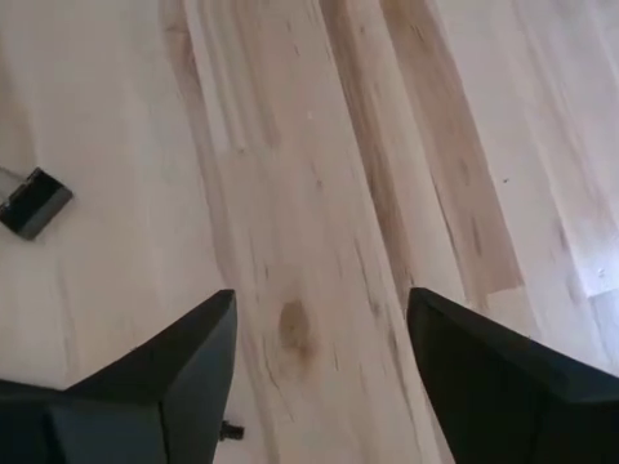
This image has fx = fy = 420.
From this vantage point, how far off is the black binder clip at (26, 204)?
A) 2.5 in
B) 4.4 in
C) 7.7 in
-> C)
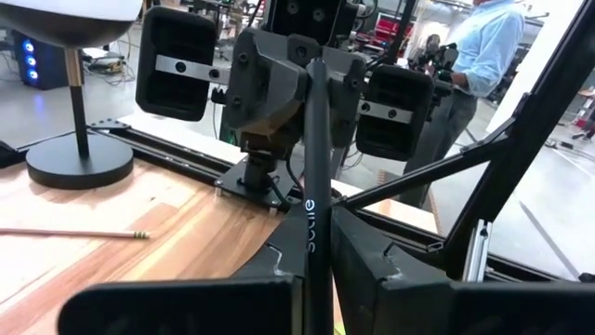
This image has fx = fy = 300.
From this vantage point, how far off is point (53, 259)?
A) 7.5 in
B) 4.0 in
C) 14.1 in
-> C)
